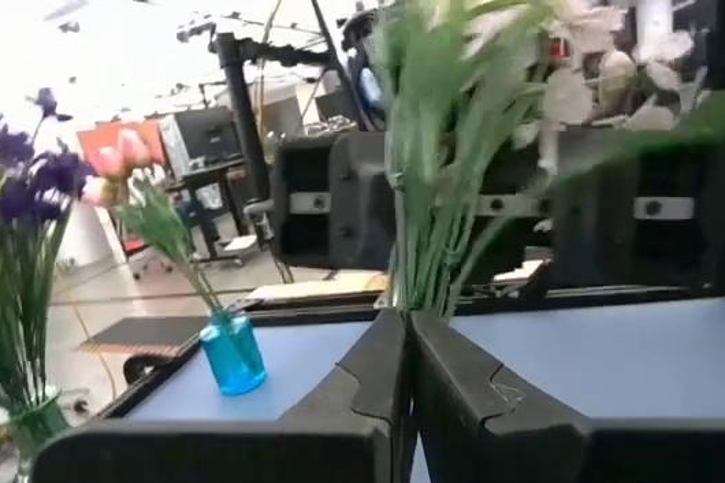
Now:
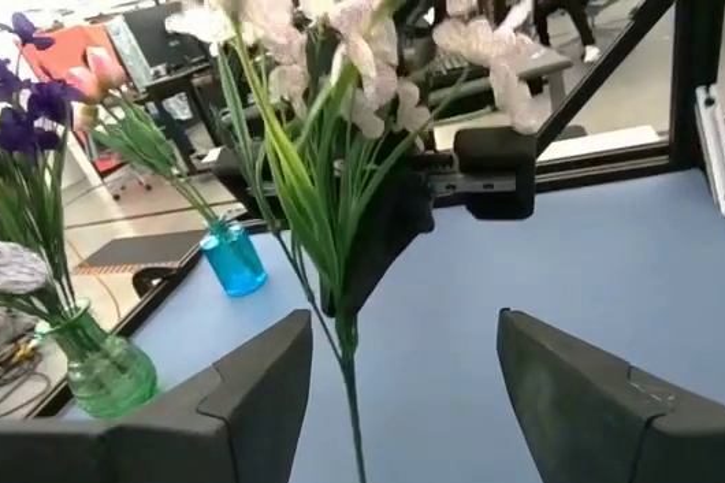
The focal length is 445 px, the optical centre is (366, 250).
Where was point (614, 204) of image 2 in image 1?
[655, 326]
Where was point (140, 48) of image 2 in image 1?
[184, 142]
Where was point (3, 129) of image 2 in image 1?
[4, 196]
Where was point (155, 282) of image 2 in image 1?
[147, 370]
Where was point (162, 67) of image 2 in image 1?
[200, 160]
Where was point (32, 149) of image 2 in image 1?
[31, 218]
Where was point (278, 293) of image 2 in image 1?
[276, 396]
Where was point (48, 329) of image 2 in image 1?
[7, 418]
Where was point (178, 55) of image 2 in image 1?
[217, 150]
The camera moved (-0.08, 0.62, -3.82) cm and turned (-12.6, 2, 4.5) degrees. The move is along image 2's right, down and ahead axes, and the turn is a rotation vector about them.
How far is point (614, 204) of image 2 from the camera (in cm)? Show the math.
In image 1: (655, 326)
Lens distortion: small
Corrected for the turn = (655, 326) rotated by (12.6, -2, -4.5) degrees = (632, 205)
Shift in x = 632 − 614 = 18 px
Pixels from centre = 632 − 366 = 266 px
Depth = (focal length × move right − pixels from centre × move ahead) / shift = (445 × (-0.08) − 266 × (-3.82)) / 18 = (-35.6 − (-1016.12)) / 18 = 980.52 / 18 = 54.5 cm
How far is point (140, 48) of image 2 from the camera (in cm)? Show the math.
In image 1: (184, 142)
Lens distortion: small
Corrected for the turn = (184, 142) rotated by (12.6, -2, -4.5) degrees = (137, 45)
Shift in x = 137 − 140 = -3 px, too small to triangulate
Depth ≈ 381.5 cm
